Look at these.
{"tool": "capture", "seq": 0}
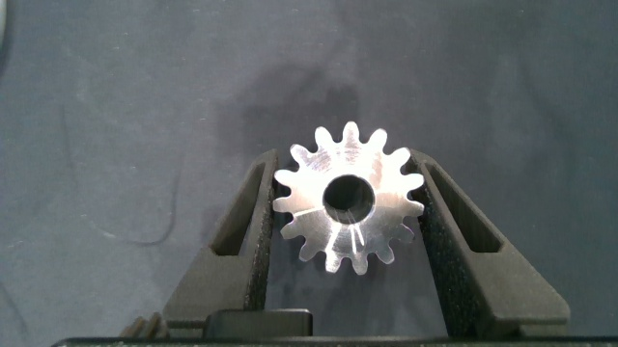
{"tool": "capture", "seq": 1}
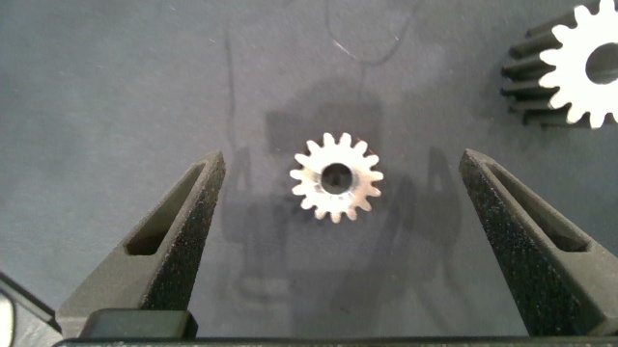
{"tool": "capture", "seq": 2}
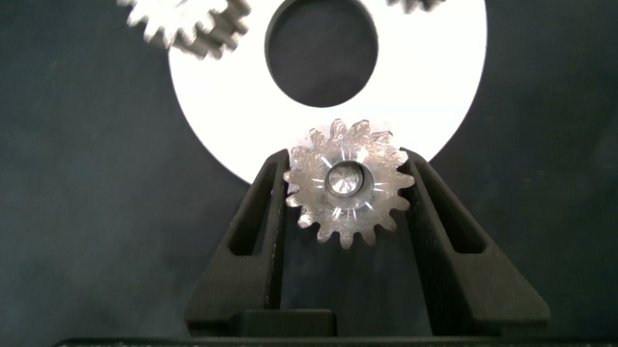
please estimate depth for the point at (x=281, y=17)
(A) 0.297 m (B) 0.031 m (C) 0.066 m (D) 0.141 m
(D)

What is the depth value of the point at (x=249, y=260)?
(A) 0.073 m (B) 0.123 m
(A)

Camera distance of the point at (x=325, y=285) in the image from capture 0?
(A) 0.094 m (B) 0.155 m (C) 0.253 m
(B)

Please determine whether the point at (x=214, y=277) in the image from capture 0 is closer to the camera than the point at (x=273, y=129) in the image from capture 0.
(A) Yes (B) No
(A)

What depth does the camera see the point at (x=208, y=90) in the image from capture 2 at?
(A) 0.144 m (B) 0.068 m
(A)

